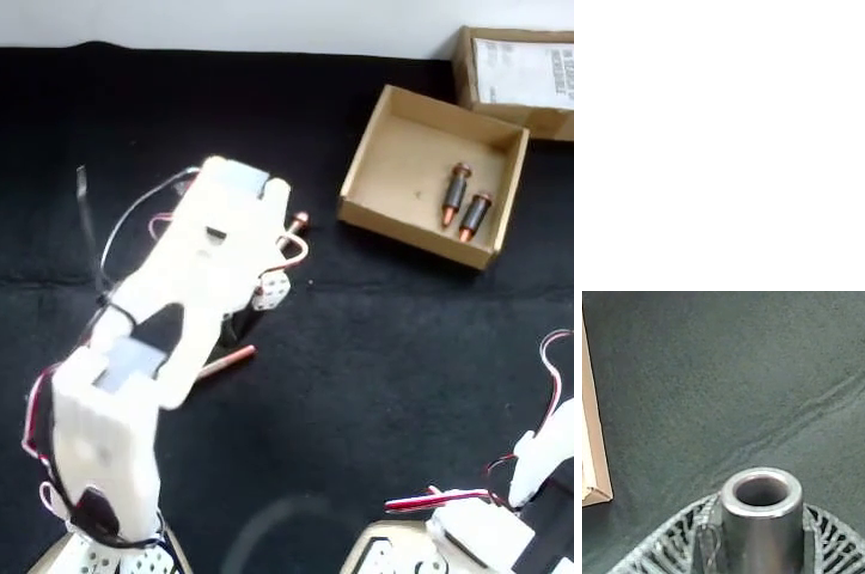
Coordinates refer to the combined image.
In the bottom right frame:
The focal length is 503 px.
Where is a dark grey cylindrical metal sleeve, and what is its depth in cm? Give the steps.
Pixel: (763, 565)
Edges: (727, 549), (803, 547)
Apparent span = √((803 - 727)² + (549 - 547)²) = 76 px
True span ≈ 1.8 cm
Depth = focal length · true span / apparent span = 503 · 1.8 / 76 = 11.9 cm
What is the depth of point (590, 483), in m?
0.288
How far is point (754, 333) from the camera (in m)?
0.360
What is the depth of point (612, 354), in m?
0.354
